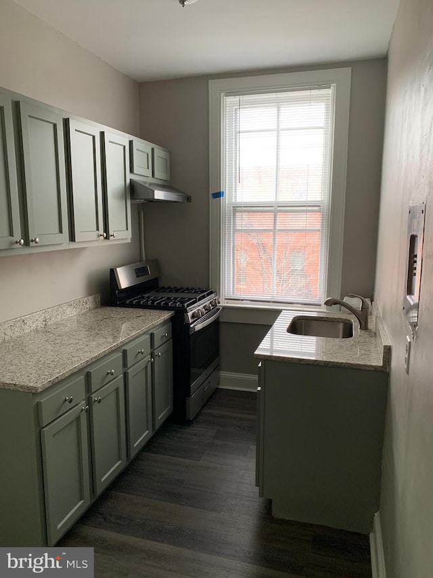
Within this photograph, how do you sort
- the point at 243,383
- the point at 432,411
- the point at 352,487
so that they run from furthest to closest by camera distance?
the point at 243,383 > the point at 352,487 > the point at 432,411

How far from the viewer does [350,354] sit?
7.26 feet

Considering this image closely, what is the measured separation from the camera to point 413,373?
1.34 metres

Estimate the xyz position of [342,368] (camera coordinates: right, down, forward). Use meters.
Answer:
(0.62, 0.39, 2.09)

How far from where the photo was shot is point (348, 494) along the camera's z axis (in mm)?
2146

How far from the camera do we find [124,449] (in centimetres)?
254

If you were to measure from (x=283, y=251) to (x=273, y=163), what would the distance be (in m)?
0.75

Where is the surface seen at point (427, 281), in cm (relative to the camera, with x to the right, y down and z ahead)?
(59, -2, 117)

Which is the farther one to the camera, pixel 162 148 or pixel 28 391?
pixel 162 148

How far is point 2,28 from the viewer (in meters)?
2.30

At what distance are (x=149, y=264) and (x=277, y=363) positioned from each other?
76.7 inches

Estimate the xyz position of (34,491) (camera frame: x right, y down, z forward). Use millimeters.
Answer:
(-792, 878, 1831)

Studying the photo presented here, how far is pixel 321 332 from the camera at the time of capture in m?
3.10

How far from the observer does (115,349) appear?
7.84 feet

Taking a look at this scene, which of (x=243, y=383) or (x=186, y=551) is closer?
(x=186, y=551)

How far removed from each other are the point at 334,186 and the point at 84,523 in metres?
2.89

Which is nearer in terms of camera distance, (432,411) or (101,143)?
(432,411)

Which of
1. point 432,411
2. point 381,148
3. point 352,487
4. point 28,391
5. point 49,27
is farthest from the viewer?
point 381,148

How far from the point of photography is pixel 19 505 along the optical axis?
73.5 inches

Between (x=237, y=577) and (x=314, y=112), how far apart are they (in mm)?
3189

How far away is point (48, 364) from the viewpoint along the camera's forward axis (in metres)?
1.99

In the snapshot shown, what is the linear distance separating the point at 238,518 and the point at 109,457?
779mm

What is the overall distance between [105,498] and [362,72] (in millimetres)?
3449
